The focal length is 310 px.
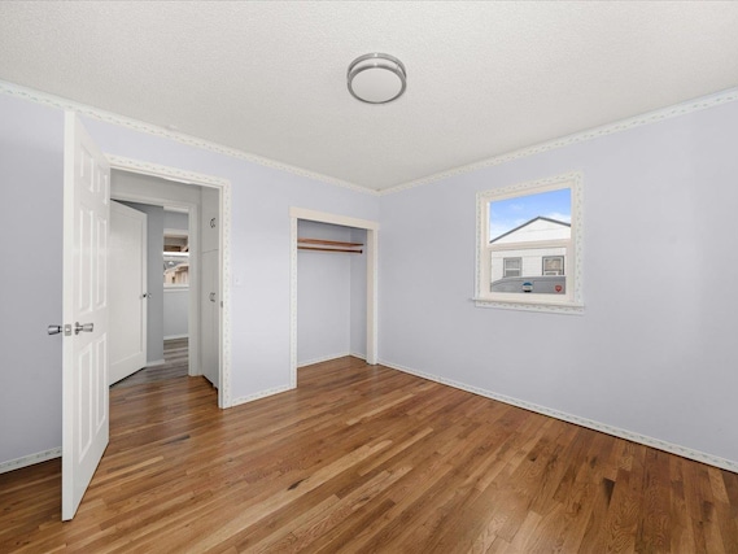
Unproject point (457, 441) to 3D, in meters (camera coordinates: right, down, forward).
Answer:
(0.69, 1.28, 2.40)

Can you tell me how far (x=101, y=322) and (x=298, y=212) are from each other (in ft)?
6.73

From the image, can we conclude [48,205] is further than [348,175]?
No

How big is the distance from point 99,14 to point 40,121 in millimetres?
1161

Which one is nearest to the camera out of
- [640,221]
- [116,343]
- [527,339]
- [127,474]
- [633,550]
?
[633,550]

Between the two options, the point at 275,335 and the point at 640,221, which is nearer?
the point at 640,221

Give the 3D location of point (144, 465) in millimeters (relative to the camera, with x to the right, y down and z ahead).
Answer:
(-1506, 1263, 2091)

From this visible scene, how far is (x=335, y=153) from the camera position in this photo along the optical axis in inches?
125

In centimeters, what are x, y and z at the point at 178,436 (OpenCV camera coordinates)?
(-151, 126, 247)

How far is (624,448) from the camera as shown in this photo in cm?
229

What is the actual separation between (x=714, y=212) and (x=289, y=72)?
2.97 metres

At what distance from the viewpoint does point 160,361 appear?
4.45m

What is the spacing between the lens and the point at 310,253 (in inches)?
178

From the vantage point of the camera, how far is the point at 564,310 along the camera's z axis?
107 inches

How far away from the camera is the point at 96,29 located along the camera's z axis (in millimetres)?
1586

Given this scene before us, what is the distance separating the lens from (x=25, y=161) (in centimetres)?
207

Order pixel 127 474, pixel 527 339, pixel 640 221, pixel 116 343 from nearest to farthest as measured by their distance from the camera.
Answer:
pixel 127 474, pixel 640 221, pixel 527 339, pixel 116 343

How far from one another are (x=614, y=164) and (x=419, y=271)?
2146 mm

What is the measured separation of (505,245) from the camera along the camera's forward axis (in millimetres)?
3170

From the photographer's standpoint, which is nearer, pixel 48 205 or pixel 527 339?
pixel 48 205

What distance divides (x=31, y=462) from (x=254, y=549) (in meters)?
1.85

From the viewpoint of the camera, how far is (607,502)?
1750 mm

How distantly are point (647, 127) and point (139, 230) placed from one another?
17.8ft
